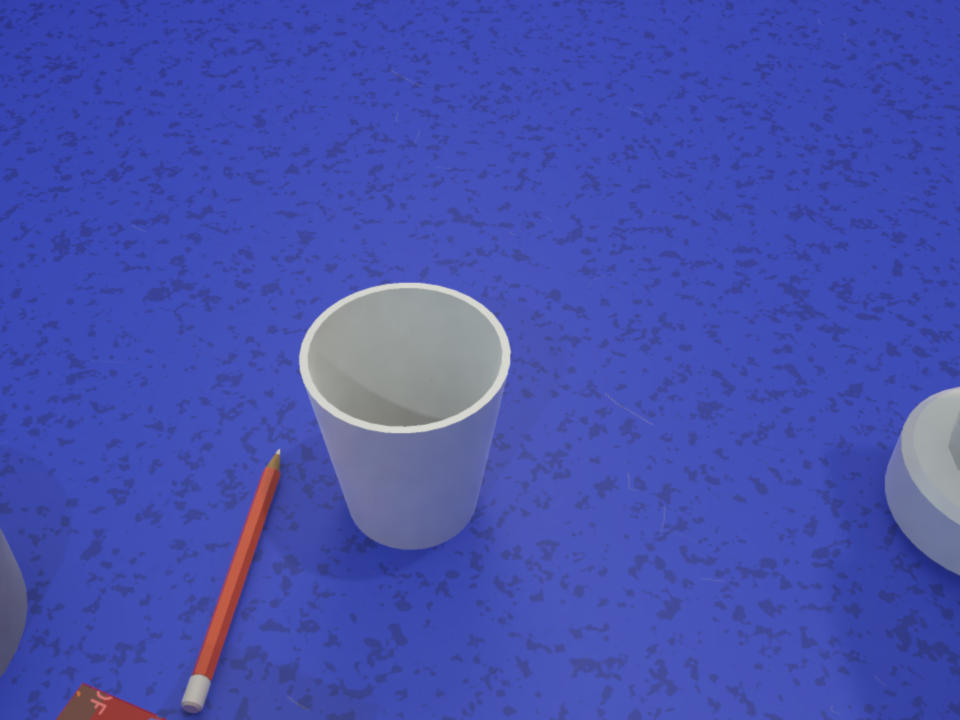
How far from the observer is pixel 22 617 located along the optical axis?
459mm

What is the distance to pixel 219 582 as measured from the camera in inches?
18.74

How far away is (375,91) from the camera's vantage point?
72.4 cm

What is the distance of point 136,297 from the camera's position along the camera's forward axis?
593mm

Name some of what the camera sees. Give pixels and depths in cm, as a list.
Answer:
- cup (406,383): 50.0 cm

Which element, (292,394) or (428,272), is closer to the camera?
(292,394)

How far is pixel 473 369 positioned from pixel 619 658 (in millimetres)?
127

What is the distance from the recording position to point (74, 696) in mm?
357

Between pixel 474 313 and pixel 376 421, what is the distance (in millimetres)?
74

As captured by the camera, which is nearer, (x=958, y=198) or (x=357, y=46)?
(x=958, y=198)

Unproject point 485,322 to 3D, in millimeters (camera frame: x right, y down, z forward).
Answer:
(2, -15, 461)

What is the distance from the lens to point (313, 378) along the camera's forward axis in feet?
1.469

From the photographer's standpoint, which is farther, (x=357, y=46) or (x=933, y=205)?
(x=357, y=46)

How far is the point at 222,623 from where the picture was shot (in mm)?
454

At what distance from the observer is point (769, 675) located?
449 millimetres

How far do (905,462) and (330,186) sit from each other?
340mm

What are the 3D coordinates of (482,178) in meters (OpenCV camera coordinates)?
(0.001, -0.102, 0.664)

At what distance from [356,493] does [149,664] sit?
0.101 metres
